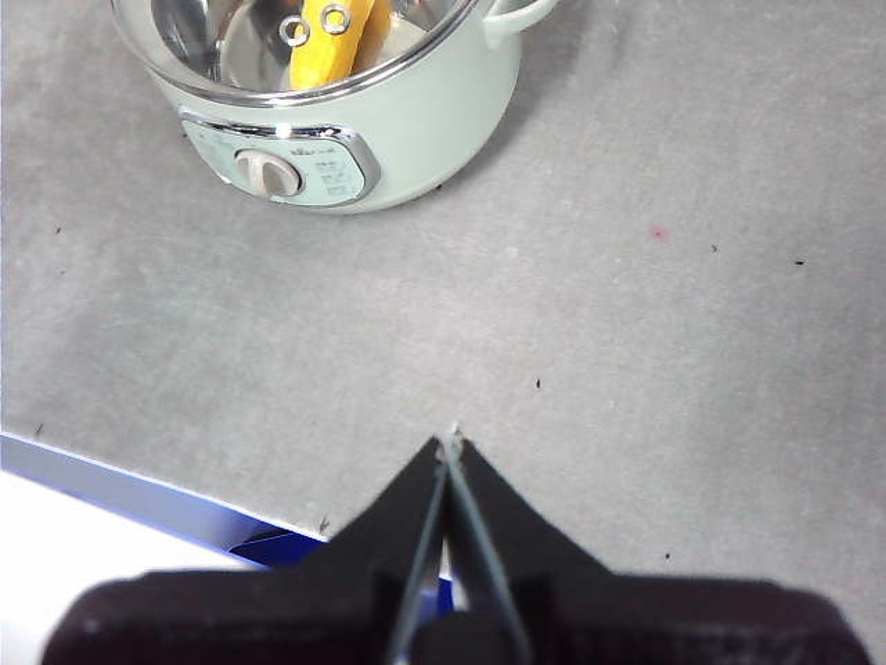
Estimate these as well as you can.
Prompt: Report x, y, z in cm for the knob, relative to the camera, with axes x right, y forward, z up.
Response: -10.9, 37.6, 9.2

Prompt: What is the position of the lid in cm, measured from the camera along the axes x right, y forward, z up?
Response: -16.4, 46.4, 20.6

Prompt: What are the coordinates, in cm, of the yellow corn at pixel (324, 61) in a camera-centered frame with axes x right, y forward, z up?
Response: -8.1, 39.5, 17.0

